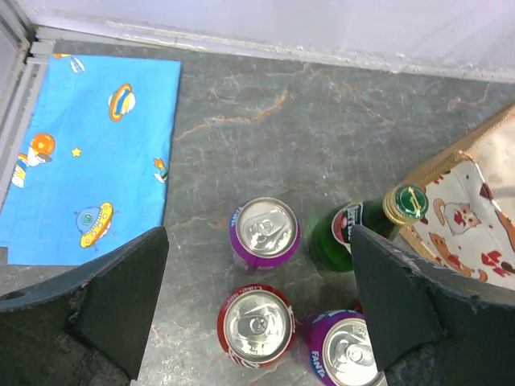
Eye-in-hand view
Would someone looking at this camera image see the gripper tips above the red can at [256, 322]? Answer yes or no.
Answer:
yes
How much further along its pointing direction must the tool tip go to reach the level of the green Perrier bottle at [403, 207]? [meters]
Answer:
0.05 m
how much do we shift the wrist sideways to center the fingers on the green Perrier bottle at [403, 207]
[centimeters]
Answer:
10 cm right
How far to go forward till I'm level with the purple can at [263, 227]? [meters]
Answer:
0.07 m
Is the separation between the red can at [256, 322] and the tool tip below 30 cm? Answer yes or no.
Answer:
yes
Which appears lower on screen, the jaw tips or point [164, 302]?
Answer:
point [164, 302]
